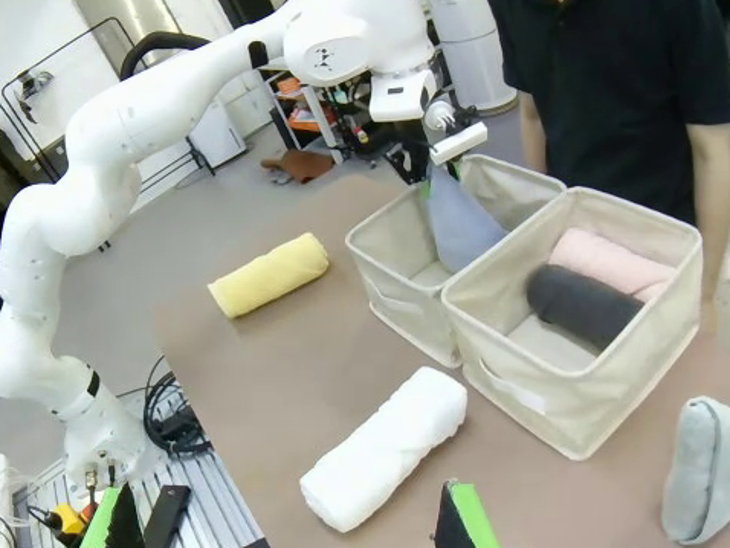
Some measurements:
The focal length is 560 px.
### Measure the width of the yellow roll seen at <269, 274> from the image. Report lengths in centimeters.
I'd say 8.3 centimeters.

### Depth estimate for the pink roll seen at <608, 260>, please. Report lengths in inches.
About 25.0 inches.

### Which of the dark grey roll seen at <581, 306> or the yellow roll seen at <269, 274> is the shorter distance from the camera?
It looks like the dark grey roll is nearer.

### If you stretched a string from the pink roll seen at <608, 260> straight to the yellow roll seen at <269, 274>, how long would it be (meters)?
Around 0.560 meters.

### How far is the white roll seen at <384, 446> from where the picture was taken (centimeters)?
Estimated at 60.9 centimeters.

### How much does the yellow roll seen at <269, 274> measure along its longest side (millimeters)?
214 millimeters end to end.

